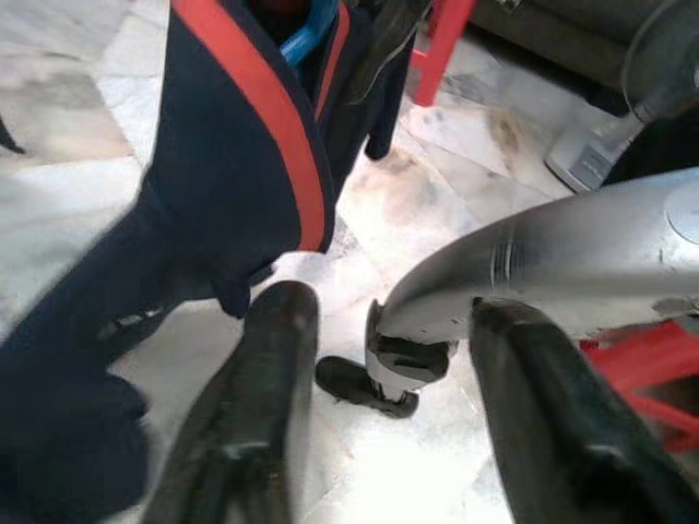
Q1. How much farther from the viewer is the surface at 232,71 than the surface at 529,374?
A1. 9.1 cm

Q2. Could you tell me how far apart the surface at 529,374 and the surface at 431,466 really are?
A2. 78.2 cm

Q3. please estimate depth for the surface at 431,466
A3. 76.8 cm

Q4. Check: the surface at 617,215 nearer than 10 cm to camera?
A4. No

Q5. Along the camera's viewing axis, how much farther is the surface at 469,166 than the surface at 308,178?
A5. 94.4 cm

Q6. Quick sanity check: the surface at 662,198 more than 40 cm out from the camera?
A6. No

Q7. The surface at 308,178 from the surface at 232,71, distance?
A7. 5.3 cm

